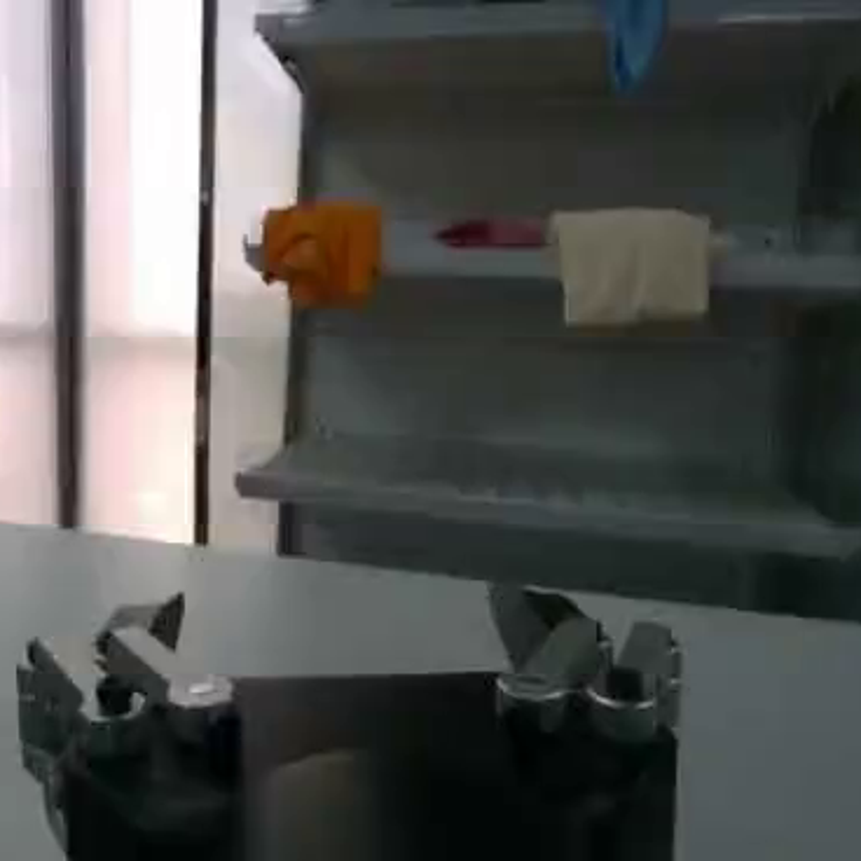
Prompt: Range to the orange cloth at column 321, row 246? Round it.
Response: 116 centimetres

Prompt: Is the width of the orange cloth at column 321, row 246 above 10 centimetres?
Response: Yes

